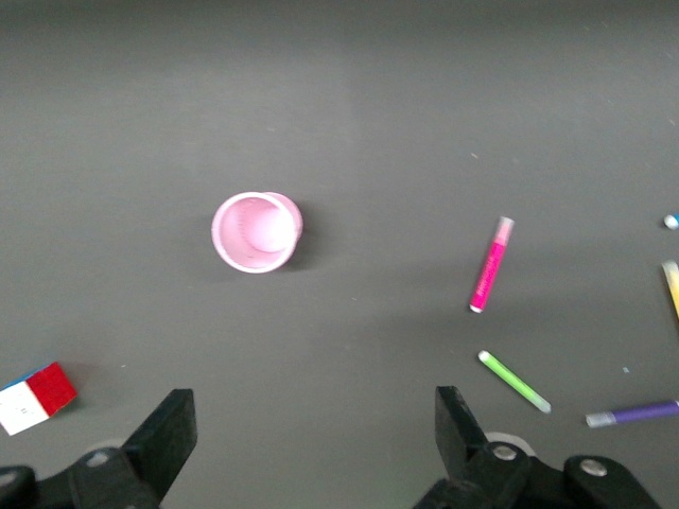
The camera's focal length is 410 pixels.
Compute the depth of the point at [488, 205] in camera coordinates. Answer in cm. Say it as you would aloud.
Fifty-four centimetres
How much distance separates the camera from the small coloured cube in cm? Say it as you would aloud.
Fifty-four centimetres
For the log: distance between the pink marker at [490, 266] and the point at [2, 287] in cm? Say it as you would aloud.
Sixty-seven centimetres
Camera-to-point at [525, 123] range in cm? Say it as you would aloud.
Fifty-two centimetres
